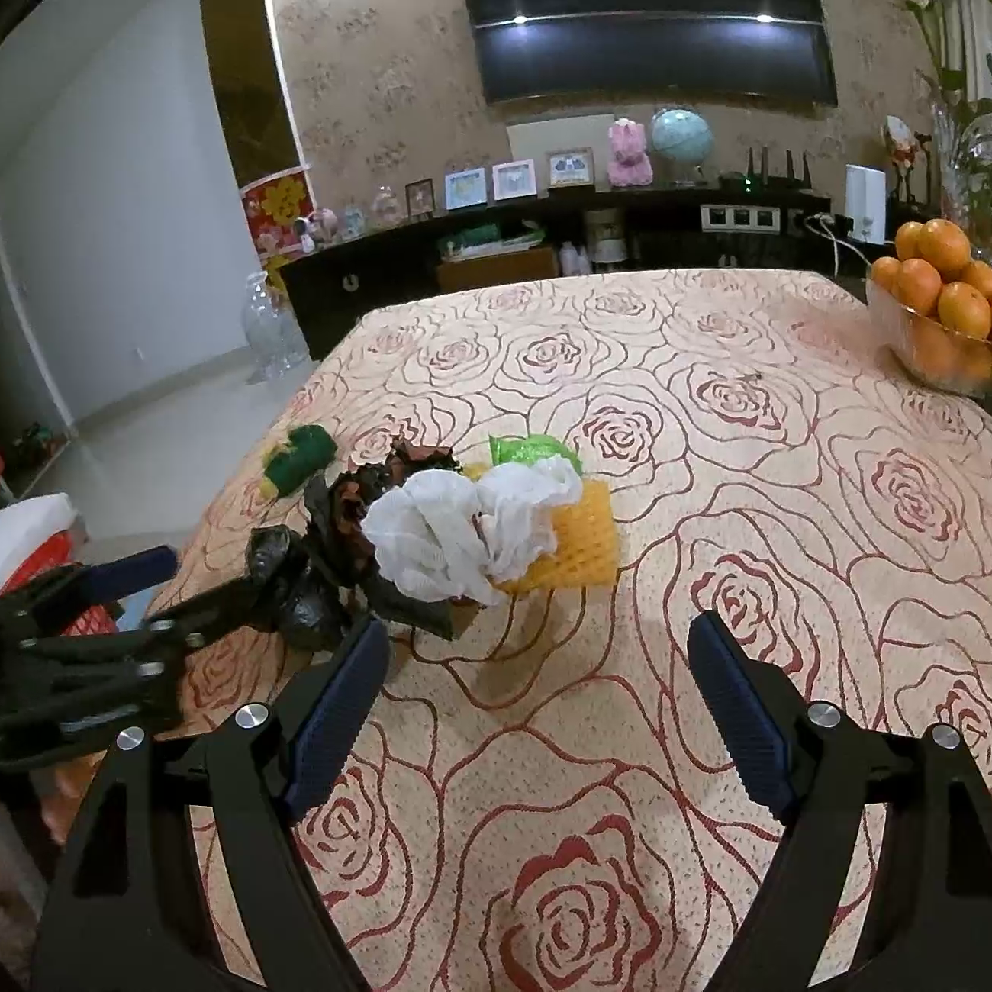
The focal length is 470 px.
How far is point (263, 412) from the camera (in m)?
1.425
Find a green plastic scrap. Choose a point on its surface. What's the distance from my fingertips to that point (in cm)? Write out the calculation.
Where the fingertips would meet: pixel (541, 632), depth ~ 12.9 cm
Green plastic scrap: pixel (510, 449), depth ~ 26.2 cm
Forward = object depth - fingertip depth = 26.2 - 12.9 = 13.3 cm
Right of the fingertips ~ -1.6 cm
Down from the fingertips ~ -6.6 cm
Distance = sqrt(forward**2 + right**2 + down**2) = sqrt(13.3**2 + (-1.6)**2 + (-6.6)**2) = 14.9 cm
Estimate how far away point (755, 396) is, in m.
0.309
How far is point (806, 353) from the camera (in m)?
0.350
